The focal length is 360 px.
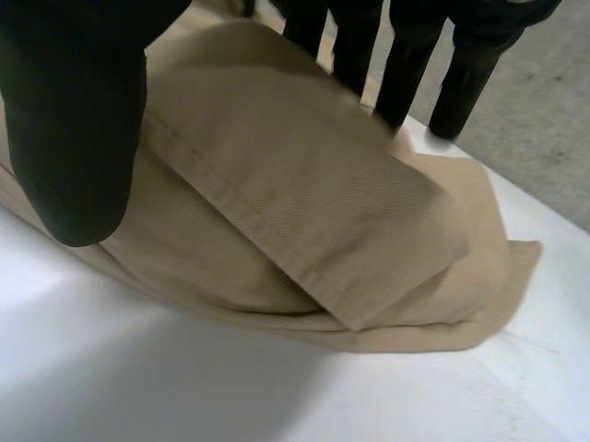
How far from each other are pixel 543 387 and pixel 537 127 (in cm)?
54.2

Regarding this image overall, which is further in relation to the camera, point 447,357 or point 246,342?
point 447,357

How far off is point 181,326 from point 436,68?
69.4cm

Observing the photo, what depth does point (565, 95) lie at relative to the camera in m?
0.566

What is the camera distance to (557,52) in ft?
1.842

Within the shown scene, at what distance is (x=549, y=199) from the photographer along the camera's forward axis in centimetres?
60.5

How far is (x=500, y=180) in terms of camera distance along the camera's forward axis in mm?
606

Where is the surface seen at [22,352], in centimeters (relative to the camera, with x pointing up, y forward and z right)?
(-4.2, 11.2, -8.4)

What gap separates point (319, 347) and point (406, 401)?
41 millimetres

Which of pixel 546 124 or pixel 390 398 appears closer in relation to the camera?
pixel 390 398

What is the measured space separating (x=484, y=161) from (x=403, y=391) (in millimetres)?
613

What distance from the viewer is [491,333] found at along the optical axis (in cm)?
21.2

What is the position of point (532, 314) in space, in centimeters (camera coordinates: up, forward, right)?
(-6.9, 25.5, 17.1)

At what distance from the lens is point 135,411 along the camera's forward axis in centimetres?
10.9

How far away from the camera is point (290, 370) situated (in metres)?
0.135

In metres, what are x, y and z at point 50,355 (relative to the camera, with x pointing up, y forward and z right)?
(-0.044, 0.114, -0.077)

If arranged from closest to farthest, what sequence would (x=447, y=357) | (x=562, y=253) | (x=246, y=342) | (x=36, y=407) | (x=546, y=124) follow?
1. (x=36, y=407)
2. (x=246, y=342)
3. (x=447, y=357)
4. (x=562, y=253)
5. (x=546, y=124)

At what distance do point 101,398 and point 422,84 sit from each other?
72.5cm

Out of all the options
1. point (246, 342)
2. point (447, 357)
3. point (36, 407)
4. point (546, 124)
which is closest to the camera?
point (36, 407)

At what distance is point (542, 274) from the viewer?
12.77 inches

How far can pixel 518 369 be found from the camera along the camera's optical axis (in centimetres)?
19.7

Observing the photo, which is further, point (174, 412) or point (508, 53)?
point (508, 53)
